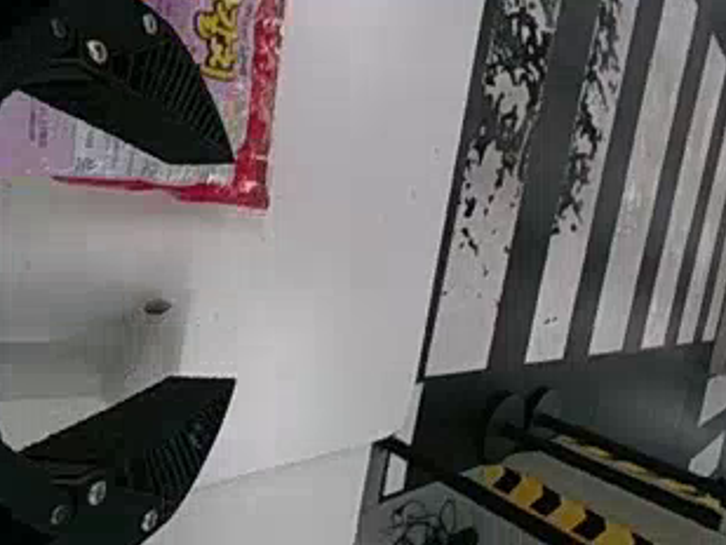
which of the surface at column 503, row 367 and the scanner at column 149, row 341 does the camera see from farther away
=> the surface at column 503, row 367
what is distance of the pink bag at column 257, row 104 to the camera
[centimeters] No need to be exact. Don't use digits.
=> thirty-five centimetres
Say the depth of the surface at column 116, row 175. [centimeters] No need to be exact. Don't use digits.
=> thirty centimetres
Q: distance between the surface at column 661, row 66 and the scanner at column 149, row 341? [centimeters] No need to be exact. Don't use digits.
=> three hundred twenty-eight centimetres
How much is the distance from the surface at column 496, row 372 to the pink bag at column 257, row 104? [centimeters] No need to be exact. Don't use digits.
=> two hundred one centimetres
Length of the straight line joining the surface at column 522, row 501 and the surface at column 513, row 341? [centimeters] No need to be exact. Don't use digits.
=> sixty-seven centimetres
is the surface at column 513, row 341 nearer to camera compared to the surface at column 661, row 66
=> yep
